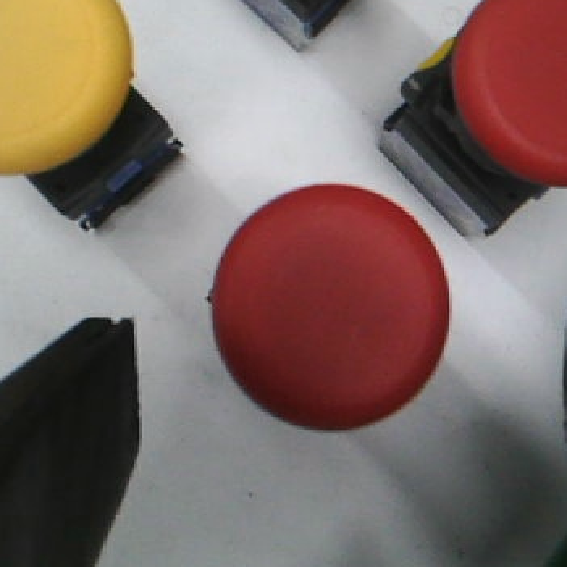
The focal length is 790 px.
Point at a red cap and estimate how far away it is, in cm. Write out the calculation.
Location: (328, 289)
Edge pixels: (330, 184), (330, 428)
Size in the image = 428 - 184 = 244 px
Physical size: about 3.8 cm
Distance = focal length * physical size / size in the image = 790 * 3.8 / 244 = 12.3 cm
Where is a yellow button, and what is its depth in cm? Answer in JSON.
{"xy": [5, 52], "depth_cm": 12.4}
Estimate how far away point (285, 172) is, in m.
0.20
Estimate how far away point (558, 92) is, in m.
0.14
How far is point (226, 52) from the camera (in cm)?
20.7
